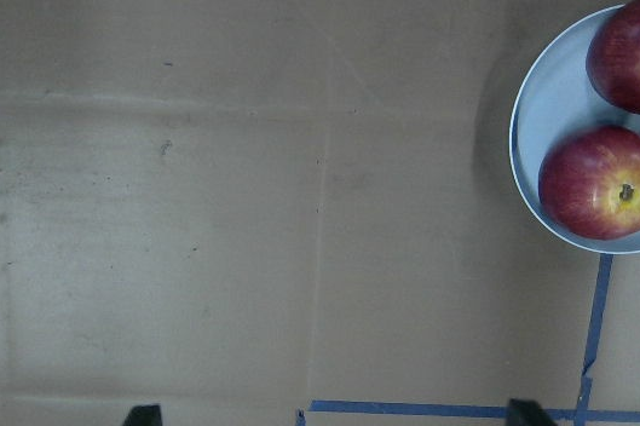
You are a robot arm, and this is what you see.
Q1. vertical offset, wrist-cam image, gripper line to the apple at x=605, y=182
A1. Jog 2.3in up.

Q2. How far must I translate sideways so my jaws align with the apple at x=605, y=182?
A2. Around 7.6in to the right.

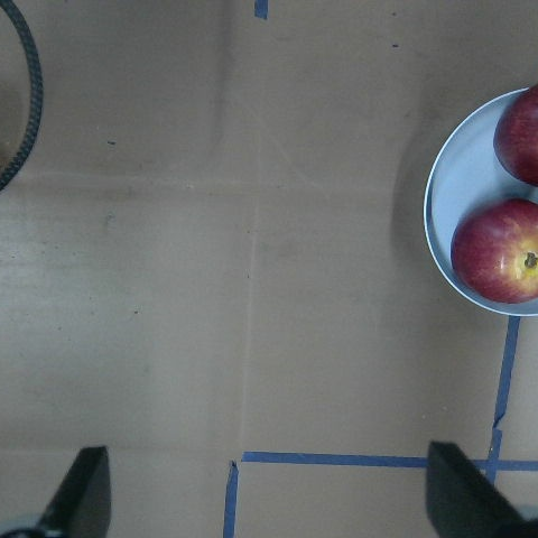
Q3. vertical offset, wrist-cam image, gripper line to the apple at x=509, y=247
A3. Jog 2.1in up.

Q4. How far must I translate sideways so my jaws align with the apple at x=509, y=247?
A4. Around 7.4in to the right.

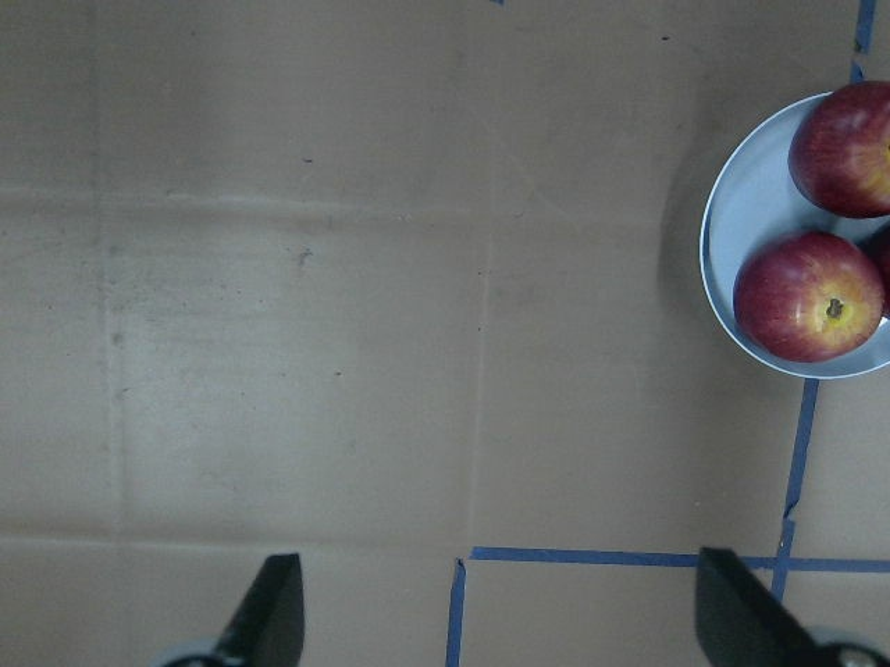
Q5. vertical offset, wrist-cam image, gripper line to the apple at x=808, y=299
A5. Jog 2.3in up.

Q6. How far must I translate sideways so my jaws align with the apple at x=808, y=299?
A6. Around 7.6in to the right.

